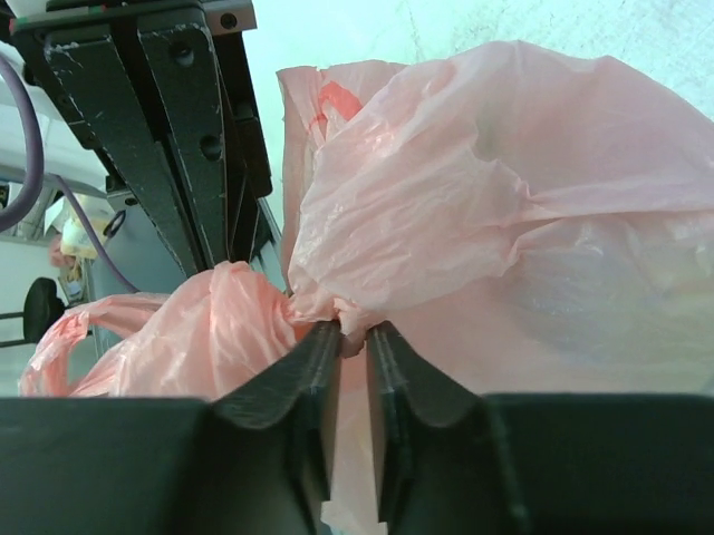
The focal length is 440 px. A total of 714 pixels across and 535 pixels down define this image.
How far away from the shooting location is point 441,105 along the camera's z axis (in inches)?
5.74

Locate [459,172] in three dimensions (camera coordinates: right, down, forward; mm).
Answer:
(33, -30, 140)

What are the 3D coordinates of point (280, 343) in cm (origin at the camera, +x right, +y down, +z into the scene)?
(-2.3, 2.4, 13.7)

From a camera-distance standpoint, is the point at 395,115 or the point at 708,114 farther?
the point at 708,114

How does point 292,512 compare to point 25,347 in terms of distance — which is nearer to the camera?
point 292,512

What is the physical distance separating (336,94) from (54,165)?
0.373 meters

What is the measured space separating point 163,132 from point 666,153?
8.64 inches

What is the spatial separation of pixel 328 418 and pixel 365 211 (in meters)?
0.062

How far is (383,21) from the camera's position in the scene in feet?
1.459

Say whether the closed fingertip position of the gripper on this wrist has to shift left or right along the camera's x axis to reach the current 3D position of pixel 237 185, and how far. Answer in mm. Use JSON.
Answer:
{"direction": "left", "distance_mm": 50}

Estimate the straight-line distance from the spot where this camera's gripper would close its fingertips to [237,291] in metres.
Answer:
0.037

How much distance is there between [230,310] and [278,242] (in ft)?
1.265

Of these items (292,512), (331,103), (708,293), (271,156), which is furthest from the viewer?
(271,156)

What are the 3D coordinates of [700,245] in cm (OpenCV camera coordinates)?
(15.4, -0.9, 19.3)

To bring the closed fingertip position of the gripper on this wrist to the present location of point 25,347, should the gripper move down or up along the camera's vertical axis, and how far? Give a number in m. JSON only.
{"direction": "down", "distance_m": 0.394}

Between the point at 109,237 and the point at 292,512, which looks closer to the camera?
the point at 292,512

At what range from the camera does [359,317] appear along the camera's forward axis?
0.413 feet

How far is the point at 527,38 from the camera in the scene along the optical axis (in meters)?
0.336

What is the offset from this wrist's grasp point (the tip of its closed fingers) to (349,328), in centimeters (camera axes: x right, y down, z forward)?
(0.2, -0.1, -2.4)

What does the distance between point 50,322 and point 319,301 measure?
236.7 cm

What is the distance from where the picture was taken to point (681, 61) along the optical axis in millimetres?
266

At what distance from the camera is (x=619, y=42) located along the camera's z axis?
0.291 meters

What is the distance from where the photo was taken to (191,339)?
0.138 metres

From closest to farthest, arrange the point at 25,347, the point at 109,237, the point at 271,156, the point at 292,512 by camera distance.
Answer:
1. the point at 292,512
2. the point at 271,156
3. the point at 109,237
4. the point at 25,347

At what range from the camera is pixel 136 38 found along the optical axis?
0.145 m

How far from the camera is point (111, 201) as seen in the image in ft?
0.697

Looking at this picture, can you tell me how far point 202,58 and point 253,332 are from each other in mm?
94
